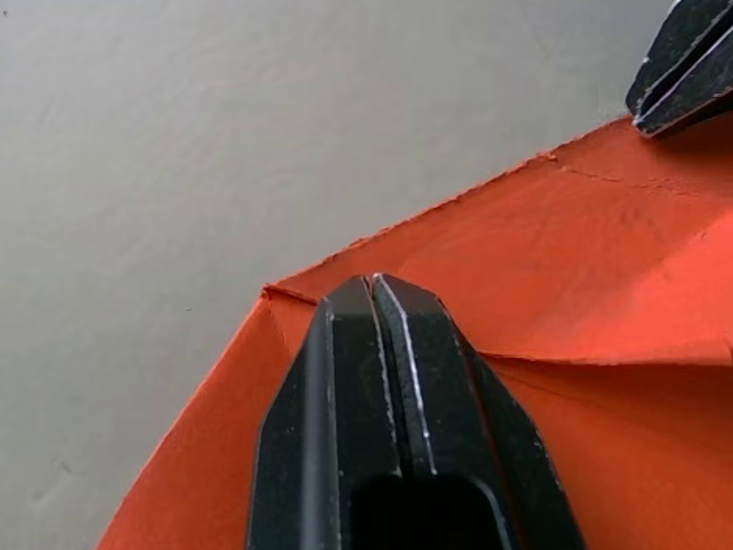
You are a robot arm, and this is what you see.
Find the depth of the surface at x=161, y=39. Answer: 0.126m
Measure the surface at x=538, y=136 to the surface at x=454, y=230, straight line. Answer: 0.026m
Using depth, how far is the surface at x=30, y=208 from the surface at x=161, y=39? Answer: 0.044m
I'm trying to figure out if the surface at x=538, y=136 or the surface at x=339, y=363 is closer to the camera. Which? Answer: The surface at x=339, y=363
